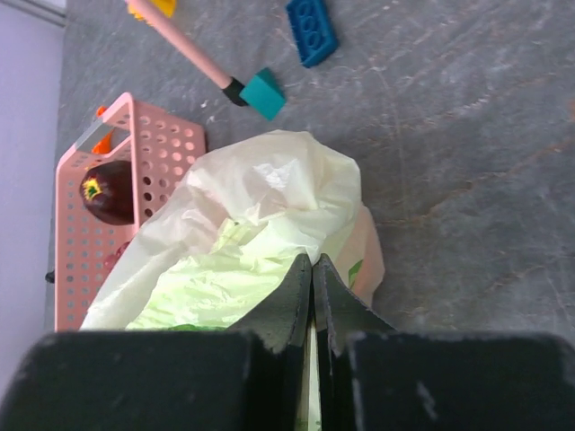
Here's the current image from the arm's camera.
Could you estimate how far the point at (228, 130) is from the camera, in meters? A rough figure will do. approximately 0.40 meters
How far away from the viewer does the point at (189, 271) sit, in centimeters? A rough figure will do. approximately 19 centimeters
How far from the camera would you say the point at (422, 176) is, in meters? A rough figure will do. approximately 0.25 meters
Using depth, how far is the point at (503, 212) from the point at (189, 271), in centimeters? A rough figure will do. approximately 17 centimeters
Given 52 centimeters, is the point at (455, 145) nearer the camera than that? yes
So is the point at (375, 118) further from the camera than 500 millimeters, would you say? no
